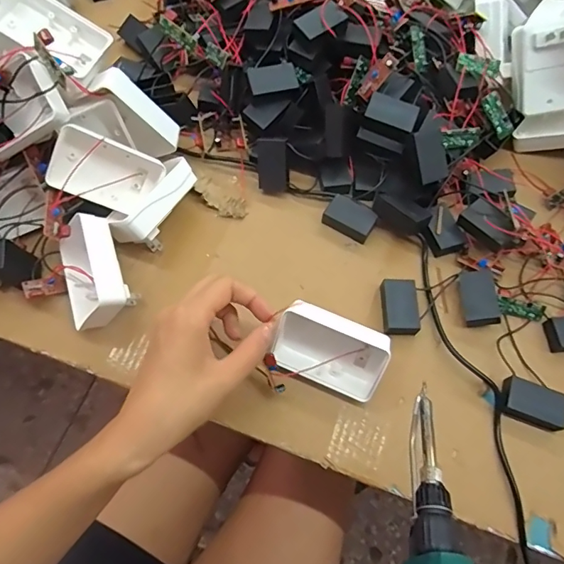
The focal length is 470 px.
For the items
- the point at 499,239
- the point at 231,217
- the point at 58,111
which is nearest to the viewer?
the point at 58,111

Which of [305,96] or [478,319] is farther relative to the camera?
[305,96]

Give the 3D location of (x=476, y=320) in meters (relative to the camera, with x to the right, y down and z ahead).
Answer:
(0.171, 0.034, 0.409)

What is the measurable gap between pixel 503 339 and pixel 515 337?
12 mm

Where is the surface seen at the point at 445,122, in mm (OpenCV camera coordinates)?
(153, -150, 436)

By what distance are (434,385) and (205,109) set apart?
14.34 inches

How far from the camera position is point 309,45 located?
1.491 ft

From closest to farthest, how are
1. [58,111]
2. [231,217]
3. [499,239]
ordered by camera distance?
1. [58,111]
2. [499,239]
3. [231,217]

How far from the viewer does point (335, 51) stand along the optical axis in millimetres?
478

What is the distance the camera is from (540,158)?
51.1cm

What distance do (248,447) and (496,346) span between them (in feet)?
1.02

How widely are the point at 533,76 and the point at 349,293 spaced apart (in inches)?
11.31

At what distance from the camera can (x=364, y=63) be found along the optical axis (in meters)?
0.47

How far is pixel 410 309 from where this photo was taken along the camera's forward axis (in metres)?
0.41

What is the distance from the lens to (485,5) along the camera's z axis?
46.3 centimetres

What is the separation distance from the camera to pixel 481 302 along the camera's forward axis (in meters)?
0.41

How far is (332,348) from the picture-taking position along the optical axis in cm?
40.2

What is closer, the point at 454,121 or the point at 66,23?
the point at 66,23

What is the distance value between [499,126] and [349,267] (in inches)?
8.06

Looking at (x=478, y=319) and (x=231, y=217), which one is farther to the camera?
(x=231, y=217)

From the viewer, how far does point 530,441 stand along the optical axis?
37.9cm

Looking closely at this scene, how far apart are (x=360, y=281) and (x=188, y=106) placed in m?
0.25

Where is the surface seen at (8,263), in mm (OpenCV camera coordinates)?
(-245, -16, 417)
